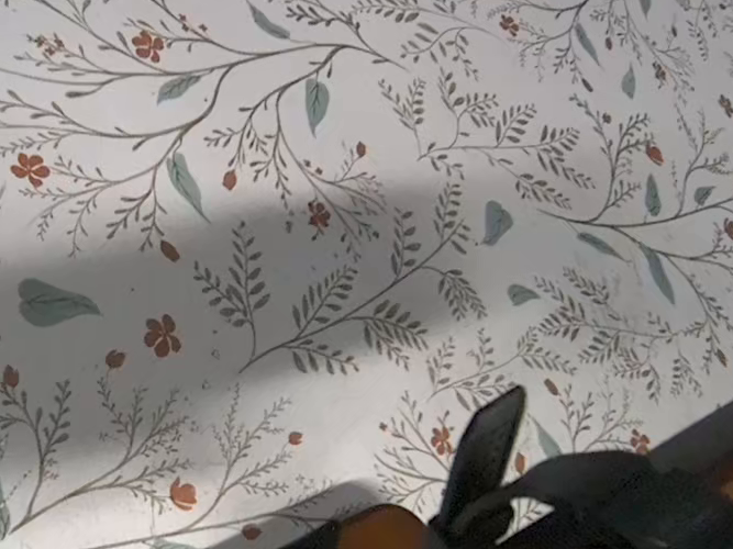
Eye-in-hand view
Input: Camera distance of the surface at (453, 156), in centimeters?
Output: 43.9 cm
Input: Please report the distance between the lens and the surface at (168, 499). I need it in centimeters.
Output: 25.9 cm
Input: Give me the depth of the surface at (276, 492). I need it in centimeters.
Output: 28.9 cm
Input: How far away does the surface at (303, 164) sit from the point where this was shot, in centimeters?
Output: 36.9 cm
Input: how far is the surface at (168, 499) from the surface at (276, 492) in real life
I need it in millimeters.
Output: 47 mm
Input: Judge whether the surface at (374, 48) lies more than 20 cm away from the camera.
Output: yes
